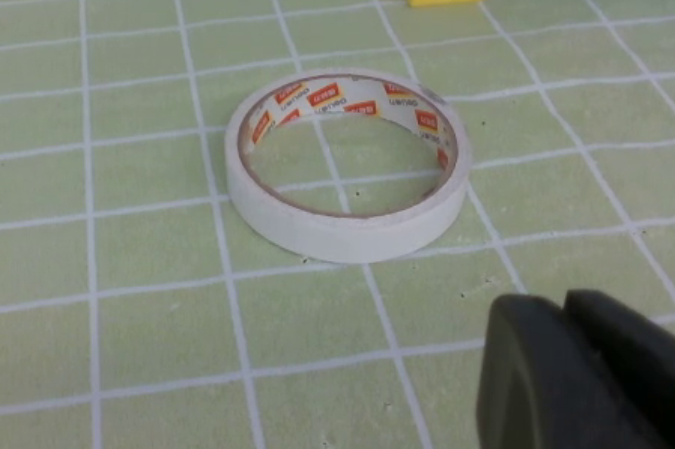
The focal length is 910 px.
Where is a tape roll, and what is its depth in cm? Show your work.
Pixel: (317, 235)
Edges: (227, 165), (469, 165)
Size in pixels = 469 - 227 = 242 px
Real size ≈ 9.2 cm
Distance = focal length × real size / size in pixels = 910 × 9.2 / 242 = 34.6 cm
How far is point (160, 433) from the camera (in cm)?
28.9
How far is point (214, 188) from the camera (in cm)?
37.3
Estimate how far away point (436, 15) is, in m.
0.462
